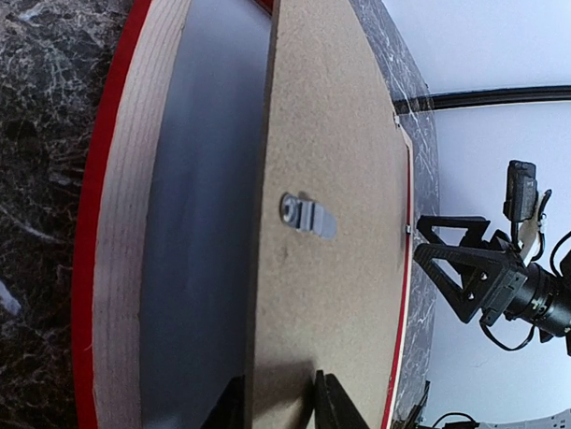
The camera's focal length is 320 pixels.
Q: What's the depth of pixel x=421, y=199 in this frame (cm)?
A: 48.7 centimetres
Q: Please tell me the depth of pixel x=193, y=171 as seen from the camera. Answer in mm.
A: 120 millimetres
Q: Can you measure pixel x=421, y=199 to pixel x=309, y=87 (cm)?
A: 45.4 centimetres
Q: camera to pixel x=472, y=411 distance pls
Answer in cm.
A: 60.6 centimetres
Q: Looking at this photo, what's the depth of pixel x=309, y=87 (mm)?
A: 86 millimetres
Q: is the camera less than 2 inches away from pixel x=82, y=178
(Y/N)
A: N
